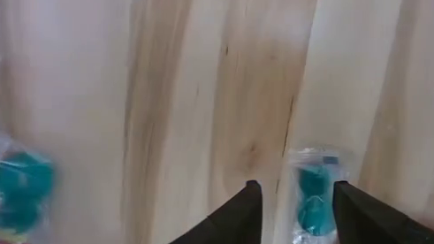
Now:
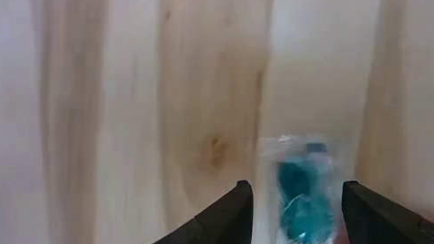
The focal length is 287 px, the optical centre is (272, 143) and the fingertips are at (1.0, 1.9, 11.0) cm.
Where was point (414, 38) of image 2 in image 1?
[417, 66]
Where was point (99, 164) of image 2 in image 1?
[163, 161]
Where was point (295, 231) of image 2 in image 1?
[309, 223]
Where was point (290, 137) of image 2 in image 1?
[311, 150]
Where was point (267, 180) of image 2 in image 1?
[290, 182]
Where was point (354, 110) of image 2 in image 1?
[363, 131]
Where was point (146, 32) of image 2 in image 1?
[213, 46]
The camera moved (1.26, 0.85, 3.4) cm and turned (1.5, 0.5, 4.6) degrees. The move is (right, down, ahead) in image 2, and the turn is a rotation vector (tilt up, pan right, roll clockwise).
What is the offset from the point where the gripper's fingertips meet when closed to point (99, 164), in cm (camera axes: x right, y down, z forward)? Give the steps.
Match in image 1: (163, 161)
Lens distortion: small
Corrected for the turn = (163, 161) rotated by (-1.5, -0.5, -4.6) degrees = (162, 177)
Disparity in x = 162 - 99 = 63 px
Pixels from centre = 162 - 272 = -110 px
Depth = (focal length * move right - pixels from centre * move ahead) / disparity = (287 * 1.26 - (-110) * 3.4) / 63 = (361.62 - (-374)) / 63 = 735.62 / 63 = 11.7 cm
Right of the camera = (x - centre x) * depth / focal length = (99 - 272) * 11.7 / 287 = -7.1 cm
Down from the camera = (y - centre y) * depth / focal length = (164 - 143) * 11.7 / 287 = 0.9 cm
Offset = (right, down, depth) - fingertips = (-7.1, 0.9, 11.7) - (1.0, 1.9, 11.0) = (-8.1, -1.0, 0.7) cm
Between the fingers? no
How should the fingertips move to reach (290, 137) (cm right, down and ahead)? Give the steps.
Match in image 1: (311, 150)
Lens distortion: small
Corrected for the turn = (311, 150) rotated by (-1.5, -0.5, -4.6) degrees = (309, 154)
Disparity in x = 309 - 290 = 19 px
Pixels from centre = 309 - 272 = 37 px
Depth = (focal length * move right - pixels from centre * move ahead) / disparity = (287 * 1.26 - 37 * 3.4) / 19 = (361.62 - 125.8) / 19 = 235.82 / 19 = 12.4 cm
Right of the camera = (x - centre x) * depth / focal length = (290 - 272) * 12.4 / 287 = 0.8 cm
Down from the camera = (y - centre y) * depth / focal length = (137 - 143) * 12.4 / 287 = -0.3 cm
Offset = (right, down, depth) - fingertips = (0.8, -0.3, 12.4) - (1.0, 1.9, 11.0) = (-0.2, -2.2, 1.4) cm
Between the fingers? no
